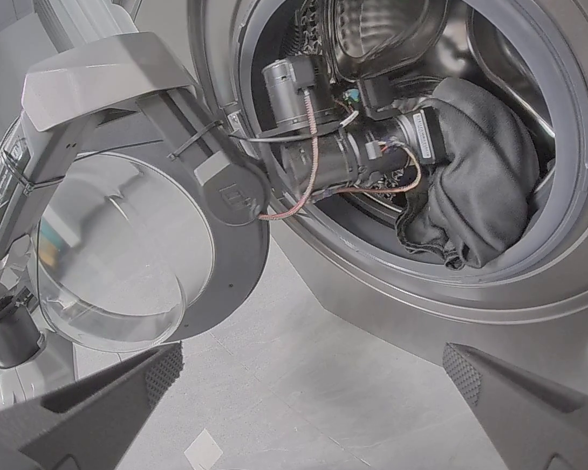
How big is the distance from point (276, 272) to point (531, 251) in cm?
78.6

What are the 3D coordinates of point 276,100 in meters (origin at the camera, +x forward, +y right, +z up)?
(0.223, -0.016, 0.115)

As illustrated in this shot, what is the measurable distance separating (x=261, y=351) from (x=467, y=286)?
23.14 inches

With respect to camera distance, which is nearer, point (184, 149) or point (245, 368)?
point (184, 149)

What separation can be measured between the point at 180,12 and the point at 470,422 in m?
0.73

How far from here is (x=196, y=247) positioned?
0.41 metres

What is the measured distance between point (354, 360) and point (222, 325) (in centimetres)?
44.1

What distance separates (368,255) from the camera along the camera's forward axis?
14.27 inches

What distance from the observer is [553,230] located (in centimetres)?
15.5

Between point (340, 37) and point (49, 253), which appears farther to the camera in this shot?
point (340, 37)

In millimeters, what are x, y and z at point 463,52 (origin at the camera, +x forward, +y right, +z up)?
(323, 254, 269)

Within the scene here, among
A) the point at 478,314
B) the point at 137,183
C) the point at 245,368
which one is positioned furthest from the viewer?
the point at 245,368

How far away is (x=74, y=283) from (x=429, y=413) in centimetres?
66.5

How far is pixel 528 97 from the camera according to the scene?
29.8 centimetres

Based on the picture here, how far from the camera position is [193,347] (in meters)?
0.84

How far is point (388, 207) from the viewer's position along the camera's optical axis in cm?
38.5

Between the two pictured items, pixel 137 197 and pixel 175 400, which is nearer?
pixel 137 197

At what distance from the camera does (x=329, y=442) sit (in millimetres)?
486

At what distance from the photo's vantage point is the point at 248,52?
225 millimetres

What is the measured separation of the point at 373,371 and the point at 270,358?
0.876ft

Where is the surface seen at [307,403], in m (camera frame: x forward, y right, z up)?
(0.567, 0.027, -0.369)

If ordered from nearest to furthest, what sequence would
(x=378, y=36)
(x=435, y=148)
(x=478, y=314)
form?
(x=435, y=148) < (x=478, y=314) < (x=378, y=36)

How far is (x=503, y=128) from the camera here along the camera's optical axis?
20.3cm
